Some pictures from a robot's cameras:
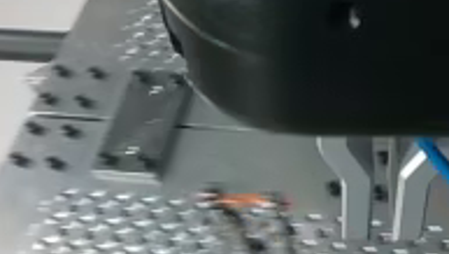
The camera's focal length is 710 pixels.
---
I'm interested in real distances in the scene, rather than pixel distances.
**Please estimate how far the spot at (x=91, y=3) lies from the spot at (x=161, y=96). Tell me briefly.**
About 5.7 inches.

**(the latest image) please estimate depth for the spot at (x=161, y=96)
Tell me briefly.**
Somewhere near 22.2 inches.

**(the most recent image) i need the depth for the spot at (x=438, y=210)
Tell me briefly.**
Depth: 17.6 inches.

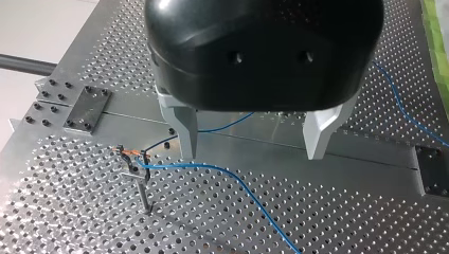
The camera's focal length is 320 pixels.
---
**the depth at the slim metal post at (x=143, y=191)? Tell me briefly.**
Looks like 17.3 inches.

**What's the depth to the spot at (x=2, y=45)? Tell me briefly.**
Close to 61.2 inches.

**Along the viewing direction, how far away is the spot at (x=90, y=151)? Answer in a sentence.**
The camera is 21.0 inches from the spot at (x=90, y=151).

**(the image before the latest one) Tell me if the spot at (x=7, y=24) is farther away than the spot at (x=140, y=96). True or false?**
true

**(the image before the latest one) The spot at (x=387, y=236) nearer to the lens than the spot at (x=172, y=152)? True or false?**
true

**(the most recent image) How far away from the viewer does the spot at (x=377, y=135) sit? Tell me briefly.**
Estimated at 24.1 inches.

